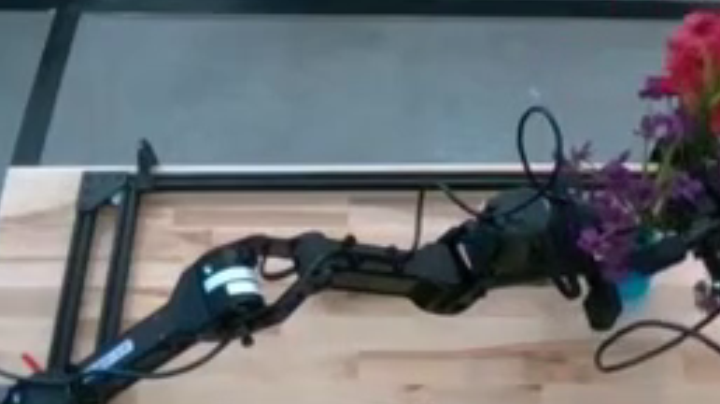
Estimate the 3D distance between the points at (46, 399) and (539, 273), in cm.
53.8
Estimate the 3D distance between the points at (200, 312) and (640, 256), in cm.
42.4
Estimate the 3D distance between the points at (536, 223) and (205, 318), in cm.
34.6
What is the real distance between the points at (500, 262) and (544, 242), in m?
0.07
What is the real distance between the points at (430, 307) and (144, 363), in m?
0.30
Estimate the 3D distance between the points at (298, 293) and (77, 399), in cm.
25.8
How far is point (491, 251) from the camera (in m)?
0.95
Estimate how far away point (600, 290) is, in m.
0.98
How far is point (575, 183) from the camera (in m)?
1.04
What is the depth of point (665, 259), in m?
0.84
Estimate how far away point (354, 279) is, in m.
0.88
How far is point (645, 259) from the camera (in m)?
0.86
